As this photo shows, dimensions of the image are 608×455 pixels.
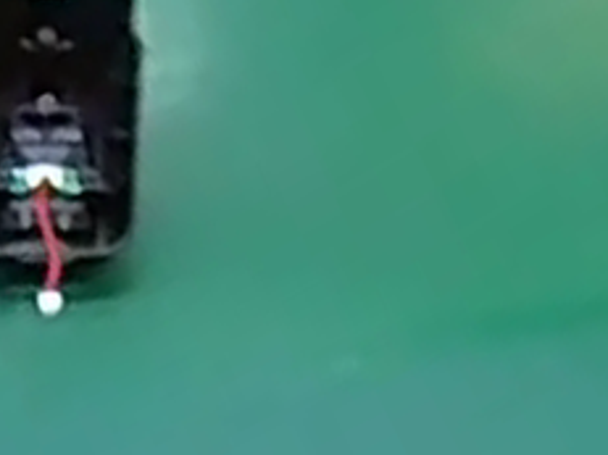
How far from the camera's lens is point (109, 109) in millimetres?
440

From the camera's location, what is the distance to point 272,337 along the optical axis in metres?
0.96

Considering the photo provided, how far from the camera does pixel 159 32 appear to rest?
3.069 feet

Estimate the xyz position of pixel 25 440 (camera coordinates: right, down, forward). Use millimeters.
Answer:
(-60, 46, 395)

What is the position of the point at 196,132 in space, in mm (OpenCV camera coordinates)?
(-55, -49, 947)

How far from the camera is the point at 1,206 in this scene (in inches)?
17.10

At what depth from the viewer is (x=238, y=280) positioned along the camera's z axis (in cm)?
95.8

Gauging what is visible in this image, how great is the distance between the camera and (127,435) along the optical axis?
0.40 meters

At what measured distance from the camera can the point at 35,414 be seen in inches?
15.74

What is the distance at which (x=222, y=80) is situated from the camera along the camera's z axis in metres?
0.96

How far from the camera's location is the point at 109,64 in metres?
0.44

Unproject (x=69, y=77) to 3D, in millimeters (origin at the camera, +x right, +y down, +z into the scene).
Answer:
(-57, -37, 451)
